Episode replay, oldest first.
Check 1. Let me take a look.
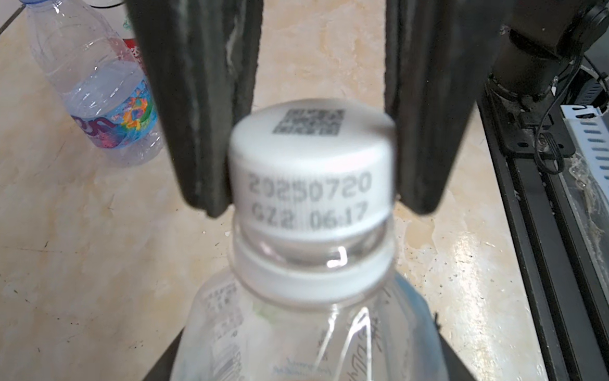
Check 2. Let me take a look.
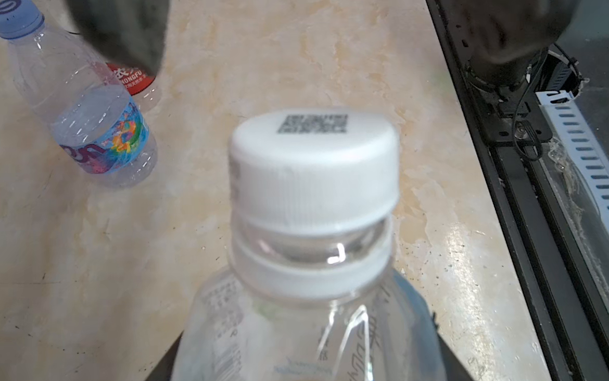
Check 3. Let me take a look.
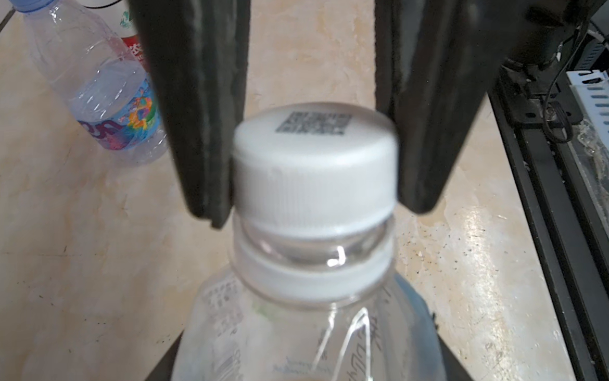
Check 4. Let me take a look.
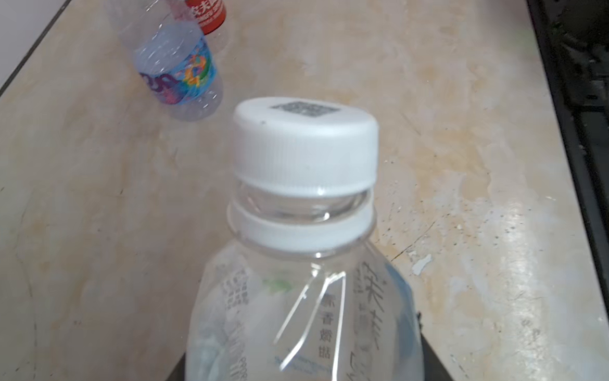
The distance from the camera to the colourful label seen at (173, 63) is 13.2 in.
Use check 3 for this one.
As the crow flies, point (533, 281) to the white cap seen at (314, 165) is 12.7 in.
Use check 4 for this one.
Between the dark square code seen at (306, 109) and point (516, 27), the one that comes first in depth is the dark square code seen at (306, 109).
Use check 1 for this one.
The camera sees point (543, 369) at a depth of 11.1 in.
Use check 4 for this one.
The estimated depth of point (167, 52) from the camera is 12.8 in.
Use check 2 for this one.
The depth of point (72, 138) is 12.4 in.
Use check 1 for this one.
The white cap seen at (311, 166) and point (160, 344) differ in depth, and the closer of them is the white cap seen at (311, 166).
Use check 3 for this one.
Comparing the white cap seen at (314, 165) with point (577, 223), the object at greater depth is point (577, 223).
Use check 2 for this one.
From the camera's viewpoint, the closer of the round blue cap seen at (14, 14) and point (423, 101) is the round blue cap seen at (14, 14).
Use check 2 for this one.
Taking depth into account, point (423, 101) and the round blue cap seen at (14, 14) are 15.9 in apart.
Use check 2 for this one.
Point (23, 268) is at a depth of 14.0 in.
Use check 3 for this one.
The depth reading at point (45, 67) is 10.9 in.
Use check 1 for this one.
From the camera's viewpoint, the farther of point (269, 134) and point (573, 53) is point (573, 53).
